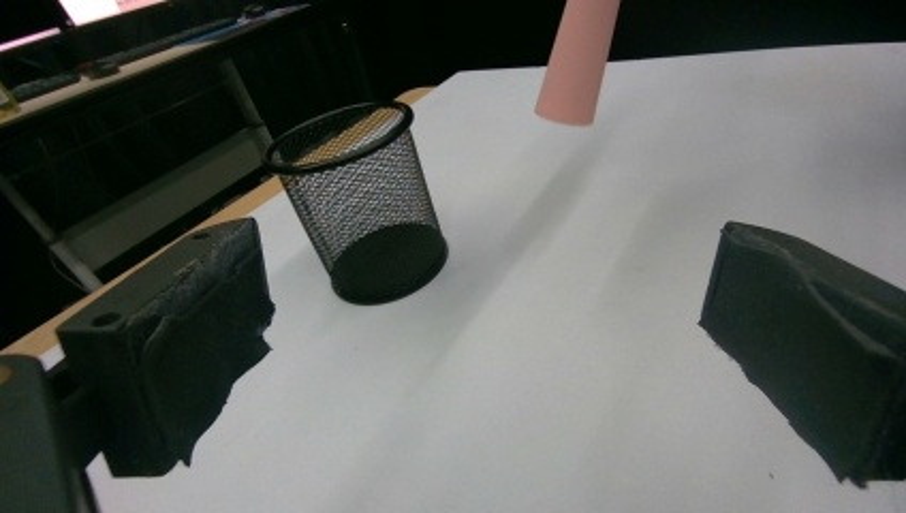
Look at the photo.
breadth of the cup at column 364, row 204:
7.7 centimeters
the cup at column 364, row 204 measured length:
12.8 centimeters
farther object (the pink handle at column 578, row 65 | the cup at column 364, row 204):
The cup
